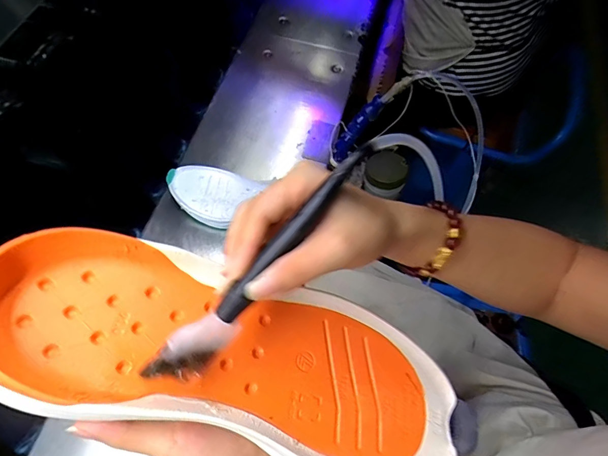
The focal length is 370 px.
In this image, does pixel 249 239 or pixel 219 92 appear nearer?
pixel 249 239

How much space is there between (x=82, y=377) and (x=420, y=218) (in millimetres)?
220

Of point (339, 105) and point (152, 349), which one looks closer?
point (152, 349)

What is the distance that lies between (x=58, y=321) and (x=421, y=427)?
0.25 metres

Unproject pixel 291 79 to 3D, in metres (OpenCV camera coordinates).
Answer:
(-0.023, -0.269, 0.671)

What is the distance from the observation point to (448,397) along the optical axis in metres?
0.28

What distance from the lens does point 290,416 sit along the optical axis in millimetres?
242

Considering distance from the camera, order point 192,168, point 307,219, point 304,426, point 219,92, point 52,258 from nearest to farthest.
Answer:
point 307,219 < point 52,258 < point 304,426 < point 192,168 < point 219,92

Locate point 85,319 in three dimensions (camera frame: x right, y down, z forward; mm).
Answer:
(-128, 54, 218)

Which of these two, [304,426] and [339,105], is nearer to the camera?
[304,426]

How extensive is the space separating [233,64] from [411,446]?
24.40 inches

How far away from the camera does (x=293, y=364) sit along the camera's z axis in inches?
10.15

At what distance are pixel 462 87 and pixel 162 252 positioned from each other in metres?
0.83

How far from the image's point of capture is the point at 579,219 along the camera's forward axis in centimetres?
150.0

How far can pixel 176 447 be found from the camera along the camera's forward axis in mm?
207

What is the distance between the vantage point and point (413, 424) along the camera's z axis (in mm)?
268

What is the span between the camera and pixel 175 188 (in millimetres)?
523

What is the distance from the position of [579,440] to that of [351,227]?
194 mm

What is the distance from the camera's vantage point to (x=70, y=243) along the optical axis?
0.22 m

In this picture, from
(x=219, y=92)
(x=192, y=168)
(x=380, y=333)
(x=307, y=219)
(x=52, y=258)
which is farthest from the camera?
(x=219, y=92)

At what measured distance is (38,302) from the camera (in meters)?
0.21

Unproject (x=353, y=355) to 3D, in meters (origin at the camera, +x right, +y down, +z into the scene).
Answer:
(0.037, 0.096, 0.279)

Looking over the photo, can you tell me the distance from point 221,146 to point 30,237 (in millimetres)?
411
